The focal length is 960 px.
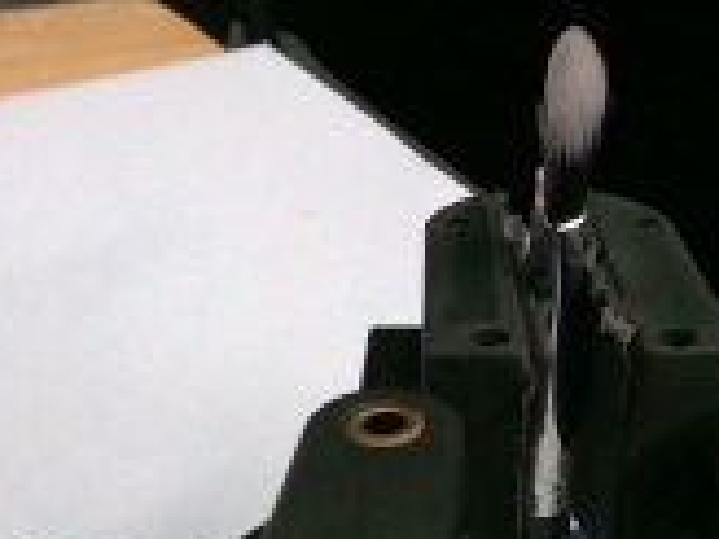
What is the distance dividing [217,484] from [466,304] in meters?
0.245

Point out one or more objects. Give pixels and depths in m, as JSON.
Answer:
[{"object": "slim brush", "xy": [572, 116], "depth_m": 0.092}]

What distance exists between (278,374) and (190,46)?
0.280m

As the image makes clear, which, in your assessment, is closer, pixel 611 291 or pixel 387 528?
pixel 387 528

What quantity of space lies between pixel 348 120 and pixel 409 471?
461 mm

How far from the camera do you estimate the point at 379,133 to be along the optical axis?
20.34 inches

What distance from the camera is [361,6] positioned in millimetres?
1348

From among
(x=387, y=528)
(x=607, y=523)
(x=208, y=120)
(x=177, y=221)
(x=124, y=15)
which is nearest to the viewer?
(x=387, y=528)

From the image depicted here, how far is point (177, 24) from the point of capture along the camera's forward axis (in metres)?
0.585

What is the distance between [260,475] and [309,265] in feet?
0.382

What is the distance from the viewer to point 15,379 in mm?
326

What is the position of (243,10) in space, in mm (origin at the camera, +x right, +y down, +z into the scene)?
(-178, -404, 1500)

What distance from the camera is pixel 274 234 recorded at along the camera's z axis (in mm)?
424

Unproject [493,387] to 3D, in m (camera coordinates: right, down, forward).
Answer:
(0.011, 0.010, 0.079)

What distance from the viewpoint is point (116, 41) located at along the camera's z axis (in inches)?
21.59

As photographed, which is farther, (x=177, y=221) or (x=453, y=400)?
(x=177, y=221)

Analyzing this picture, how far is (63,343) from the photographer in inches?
13.48

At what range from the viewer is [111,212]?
40.4cm
